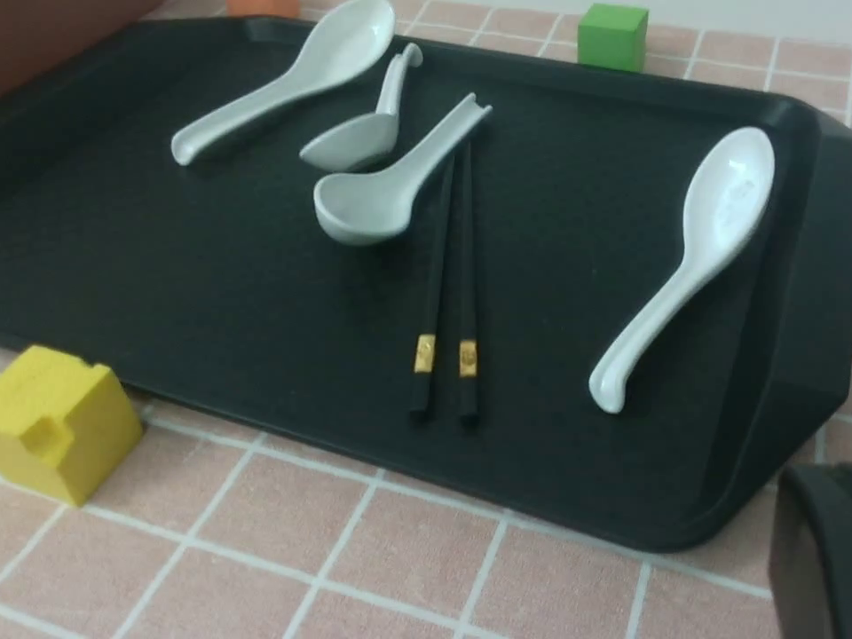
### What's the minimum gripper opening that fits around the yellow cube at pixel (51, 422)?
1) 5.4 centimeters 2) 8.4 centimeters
1

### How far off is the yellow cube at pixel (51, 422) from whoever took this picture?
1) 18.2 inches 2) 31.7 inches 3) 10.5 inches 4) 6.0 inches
3

